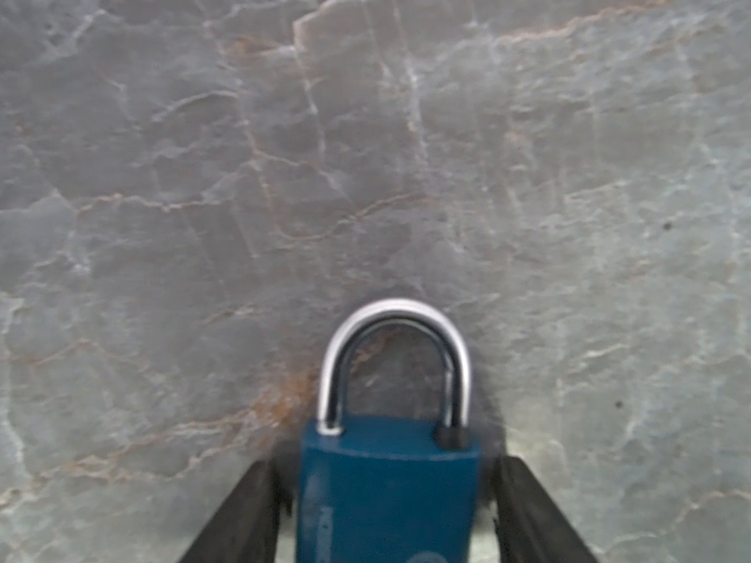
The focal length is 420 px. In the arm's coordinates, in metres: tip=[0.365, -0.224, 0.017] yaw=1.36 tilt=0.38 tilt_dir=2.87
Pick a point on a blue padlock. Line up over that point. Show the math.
Blue padlock: at (385, 517)
Where the gripper would land: (376, 490)
Offset right in the picture: about 0.002 m
Offset up in the picture: about 0.001 m
Picture right, in the arm's axes = (cos(yaw), sin(yaw)) = (cos(1.36), sin(1.36)) = (0.209, 0.978)
Picture up, in the arm's axes = (-sin(yaw), cos(yaw)) = (-0.978, 0.209)
Move = offset right * picture right + offset up * picture up = 0.002 * (0.209, 0.978) + 0.001 * (-0.978, 0.209) = (-0.001, 0.002) m
Target = tip + move = (0.365, -0.224) + (-0.001, 0.002) = (0.364, -0.222) m
Distance to move = sqrt((-0.001)^2 + 0.002^2) = 0.002 m
Already lined up (within 0.02 m)? 0.002 < 0.02, so yes
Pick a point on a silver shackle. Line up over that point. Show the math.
Silver shackle: at (396, 309)
Where the gripper would land: (376, 490)
Offset right in the picture: about 0.005 m
Offset up in the picture: about 0.038 m
Picture right, in the arm's axes = (cos(yaw), sin(yaw)) = (cos(1.36), sin(1.36)) = (0.209, 0.978)
Picture up, in the arm's axes = (-sin(yaw), cos(yaw)) = (-0.978, 0.209)
Move = offset right * picture right + offset up * picture up = 0.005 * (0.209, 0.978) + 0.038 * (-0.978, 0.209) = (-0.036, 0.013) m
Target = tip + move = (0.365, -0.224) + (-0.036, 0.013) = (0.329, -0.211) m
Distance to move = sqrt((-0.036)^2 + 0.013^2) = 0.038 m
Already lined up (within 0.02 m)? 0.038 >= 0.02, so no
